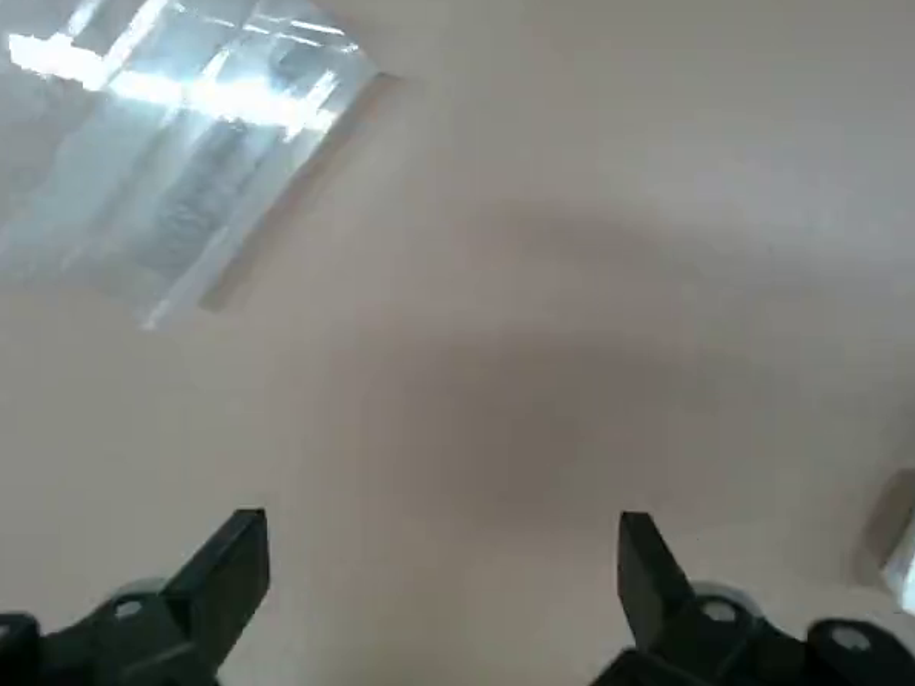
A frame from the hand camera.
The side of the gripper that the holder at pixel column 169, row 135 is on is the left.
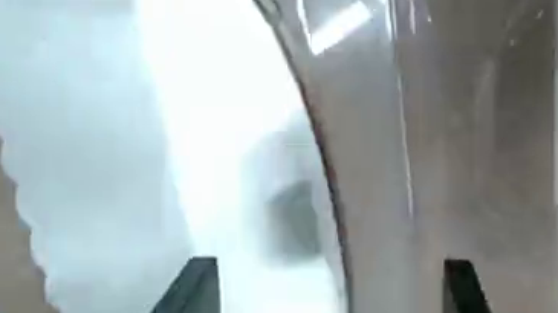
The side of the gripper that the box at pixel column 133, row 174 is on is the left.
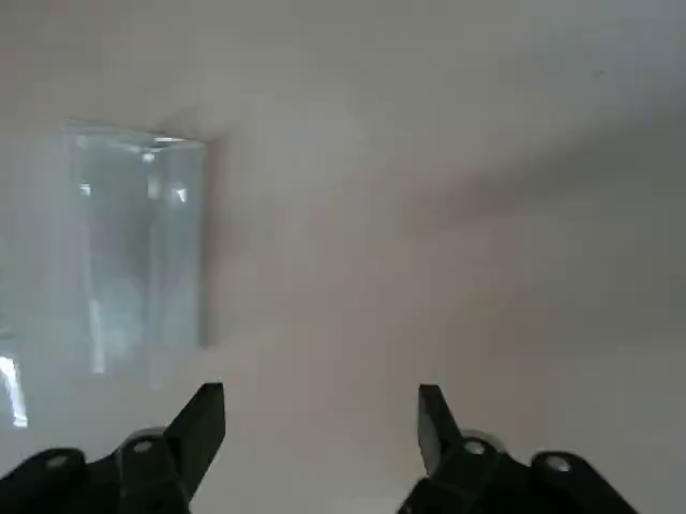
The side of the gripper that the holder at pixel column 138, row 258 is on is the left.
